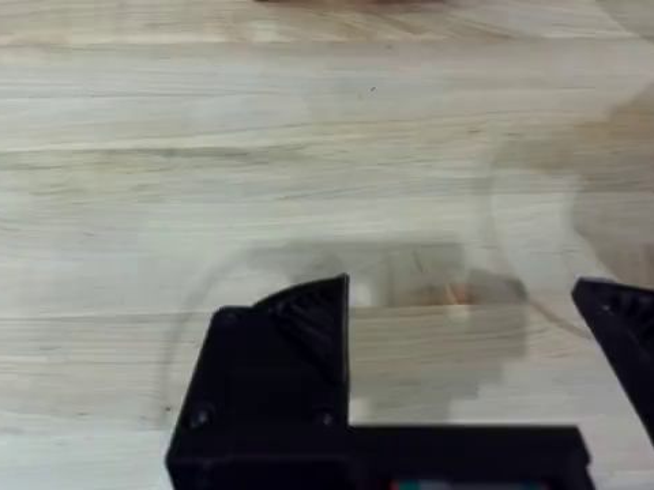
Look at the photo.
### Is the separation between the surface at <352, 183> and the camera under 50 cm? Yes or no?
yes

### Would you say the surface at <55, 227> sits under 30 cm away from the camera? Yes or no?
no

### Looking at this photo, what's the depth of the surface at <220, 22>, in centimetres?
43.2 cm

### What is the distance between the camera and the surface at <477, 38>, in centimetres?
42.5 cm

### Depth reading at the surface at <333, 195>, in centimetres?
41.4 cm

### What's the range from the camera to the surface at <19, 297>, in centimetres?
41.2 cm

